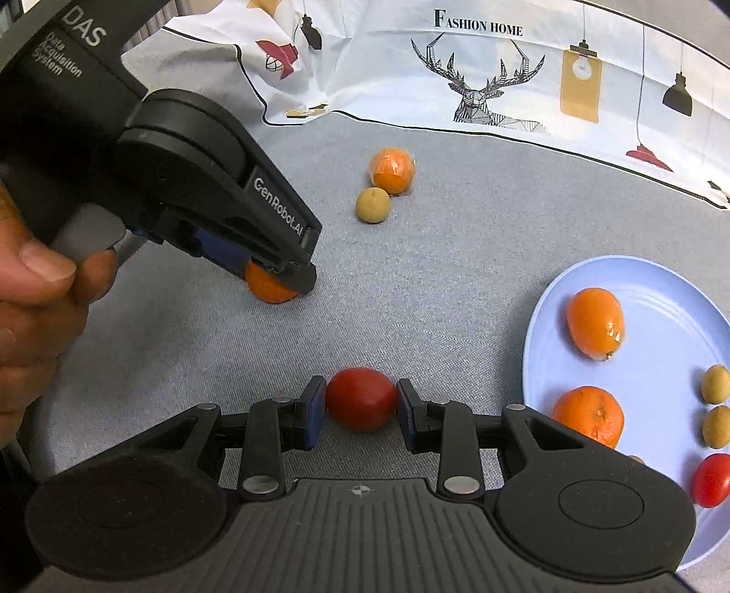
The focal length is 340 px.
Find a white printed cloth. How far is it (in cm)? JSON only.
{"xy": [479, 69], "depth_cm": 38.5}
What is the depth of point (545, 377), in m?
0.162
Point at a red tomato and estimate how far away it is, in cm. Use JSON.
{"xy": [361, 404], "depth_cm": 13.0}
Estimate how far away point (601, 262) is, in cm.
18.3
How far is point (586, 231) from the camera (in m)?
0.236
